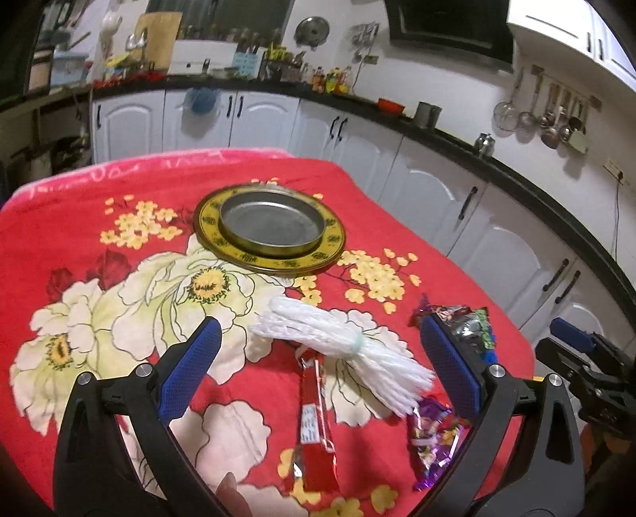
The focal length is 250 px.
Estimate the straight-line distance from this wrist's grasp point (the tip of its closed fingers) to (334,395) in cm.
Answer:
8.1

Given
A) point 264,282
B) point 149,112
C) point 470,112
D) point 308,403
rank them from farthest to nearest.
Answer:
point 470,112, point 149,112, point 264,282, point 308,403

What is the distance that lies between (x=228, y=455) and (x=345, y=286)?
201 mm

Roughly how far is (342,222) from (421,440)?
0.297 m

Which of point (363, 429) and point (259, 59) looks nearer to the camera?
point (363, 429)

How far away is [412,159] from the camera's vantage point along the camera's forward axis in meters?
0.851

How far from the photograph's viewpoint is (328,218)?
1.158 feet

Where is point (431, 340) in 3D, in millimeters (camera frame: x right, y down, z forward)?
(50, 38, 94)

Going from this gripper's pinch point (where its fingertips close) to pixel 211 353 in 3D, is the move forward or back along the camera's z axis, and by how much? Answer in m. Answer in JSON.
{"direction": "back", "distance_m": 0.035}

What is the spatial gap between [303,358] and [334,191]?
1.092ft

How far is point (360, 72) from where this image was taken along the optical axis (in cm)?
152.8

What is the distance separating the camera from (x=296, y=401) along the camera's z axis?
0.152 metres

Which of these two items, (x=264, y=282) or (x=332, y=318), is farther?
(x=264, y=282)

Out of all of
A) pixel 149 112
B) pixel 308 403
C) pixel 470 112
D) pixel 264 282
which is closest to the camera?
pixel 308 403

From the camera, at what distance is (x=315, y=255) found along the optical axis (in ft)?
0.928

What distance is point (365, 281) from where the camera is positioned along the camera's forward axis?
0.924ft

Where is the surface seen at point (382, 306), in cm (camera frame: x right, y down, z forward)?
(7.1, 5.9, 25.8)

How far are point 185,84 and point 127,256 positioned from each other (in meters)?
1.240

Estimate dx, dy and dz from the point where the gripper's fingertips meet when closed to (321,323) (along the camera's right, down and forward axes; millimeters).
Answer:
(3, 13, 32)

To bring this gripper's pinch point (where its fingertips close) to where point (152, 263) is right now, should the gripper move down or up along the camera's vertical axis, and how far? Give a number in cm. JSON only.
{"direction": "up", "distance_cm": 2.4}

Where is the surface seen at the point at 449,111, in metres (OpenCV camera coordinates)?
(0.769, -0.830, 1.105)

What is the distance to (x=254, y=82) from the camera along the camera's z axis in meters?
1.121

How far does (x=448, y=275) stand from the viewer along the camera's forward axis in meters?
0.335

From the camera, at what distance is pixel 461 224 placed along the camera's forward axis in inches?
29.16

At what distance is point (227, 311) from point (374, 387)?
13.1cm

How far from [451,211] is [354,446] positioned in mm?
823

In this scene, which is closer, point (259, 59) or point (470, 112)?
point (470, 112)
